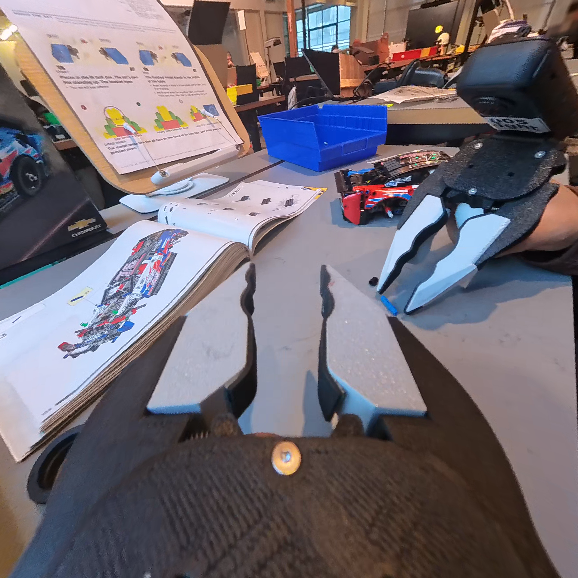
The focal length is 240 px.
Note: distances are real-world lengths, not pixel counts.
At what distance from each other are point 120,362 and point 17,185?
1.205 feet

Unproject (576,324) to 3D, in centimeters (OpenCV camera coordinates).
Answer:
(55.0, 6.9, 46.3)

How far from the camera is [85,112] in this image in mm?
370

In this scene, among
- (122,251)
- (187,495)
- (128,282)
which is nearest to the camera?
(187,495)

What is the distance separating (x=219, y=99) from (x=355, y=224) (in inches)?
17.55

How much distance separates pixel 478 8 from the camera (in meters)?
2.708

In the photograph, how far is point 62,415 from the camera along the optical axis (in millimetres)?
179

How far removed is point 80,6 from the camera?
392 mm

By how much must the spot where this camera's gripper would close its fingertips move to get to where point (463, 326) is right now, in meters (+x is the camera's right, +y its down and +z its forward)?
(0.154, 0.048, 0.061)

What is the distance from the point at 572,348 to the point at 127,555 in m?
0.286

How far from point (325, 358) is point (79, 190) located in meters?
0.526

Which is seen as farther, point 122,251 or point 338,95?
point 338,95

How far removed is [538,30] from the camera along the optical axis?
3836 mm

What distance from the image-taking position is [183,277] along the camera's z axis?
0.865ft

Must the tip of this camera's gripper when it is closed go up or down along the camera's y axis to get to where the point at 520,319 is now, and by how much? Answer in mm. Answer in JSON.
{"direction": "down", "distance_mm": 42}

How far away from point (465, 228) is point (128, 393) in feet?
0.804

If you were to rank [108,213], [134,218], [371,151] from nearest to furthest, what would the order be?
[134,218] < [108,213] < [371,151]

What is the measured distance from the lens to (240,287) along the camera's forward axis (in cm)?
11.0

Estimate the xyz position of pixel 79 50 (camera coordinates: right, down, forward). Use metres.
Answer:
(-0.324, -0.370, 0.375)

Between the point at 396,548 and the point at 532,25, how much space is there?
7.221 meters

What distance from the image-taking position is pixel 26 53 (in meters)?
0.335

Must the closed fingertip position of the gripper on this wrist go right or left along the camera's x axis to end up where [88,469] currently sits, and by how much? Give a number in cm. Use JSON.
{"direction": "left", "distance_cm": 4.2}

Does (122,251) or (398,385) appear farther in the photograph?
(122,251)

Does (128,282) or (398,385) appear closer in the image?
(398,385)

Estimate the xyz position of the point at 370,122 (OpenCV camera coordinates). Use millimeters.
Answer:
(208, -425, 618)

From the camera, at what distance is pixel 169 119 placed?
456 millimetres

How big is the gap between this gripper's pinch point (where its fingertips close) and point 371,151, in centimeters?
60.9
